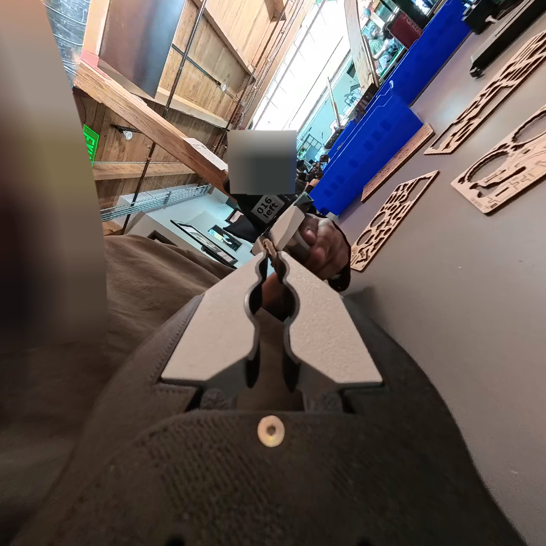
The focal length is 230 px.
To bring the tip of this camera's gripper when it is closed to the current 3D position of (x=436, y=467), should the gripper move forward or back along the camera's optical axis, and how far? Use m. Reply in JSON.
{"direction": "back", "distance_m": 0.108}

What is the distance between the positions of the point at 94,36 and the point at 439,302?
120.18 inches

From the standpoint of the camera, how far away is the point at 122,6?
1.82 meters

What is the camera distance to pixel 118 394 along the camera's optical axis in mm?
60

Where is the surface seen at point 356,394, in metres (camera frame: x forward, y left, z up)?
(0.061, -0.022, -0.032)

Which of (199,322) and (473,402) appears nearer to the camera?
(199,322)

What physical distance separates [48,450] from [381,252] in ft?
1.18

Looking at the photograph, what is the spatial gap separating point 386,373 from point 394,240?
0.891 feet

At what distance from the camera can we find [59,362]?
0.19 meters

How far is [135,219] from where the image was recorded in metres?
4.36

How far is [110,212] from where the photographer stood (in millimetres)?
3543

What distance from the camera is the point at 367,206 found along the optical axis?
18.71 inches

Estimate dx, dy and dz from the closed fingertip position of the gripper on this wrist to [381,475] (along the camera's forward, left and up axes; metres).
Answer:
(-0.109, -0.021, -0.053)

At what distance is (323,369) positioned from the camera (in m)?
0.07

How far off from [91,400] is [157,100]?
4.22m

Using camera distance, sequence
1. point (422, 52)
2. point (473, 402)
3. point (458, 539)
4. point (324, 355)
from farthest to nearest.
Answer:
point (422, 52) → point (473, 402) → point (324, 355) → point (458, 539)

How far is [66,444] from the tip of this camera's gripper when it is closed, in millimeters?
190

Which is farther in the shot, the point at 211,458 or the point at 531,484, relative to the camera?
the point at 531,484

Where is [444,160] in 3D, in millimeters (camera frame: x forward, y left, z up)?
(312, -234, 153)

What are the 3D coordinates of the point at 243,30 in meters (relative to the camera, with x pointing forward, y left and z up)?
(4.370, 0.556, 4.630)

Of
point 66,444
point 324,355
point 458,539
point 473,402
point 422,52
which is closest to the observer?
point 458,539

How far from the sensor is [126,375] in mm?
65

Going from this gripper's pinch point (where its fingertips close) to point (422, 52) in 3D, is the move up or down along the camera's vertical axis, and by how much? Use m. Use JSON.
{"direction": "up", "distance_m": 0.639}

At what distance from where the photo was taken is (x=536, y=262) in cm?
13.6

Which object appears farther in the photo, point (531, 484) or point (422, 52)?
point (422, 52)

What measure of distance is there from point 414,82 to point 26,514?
1105 mm

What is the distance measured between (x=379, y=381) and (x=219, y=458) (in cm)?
4.5
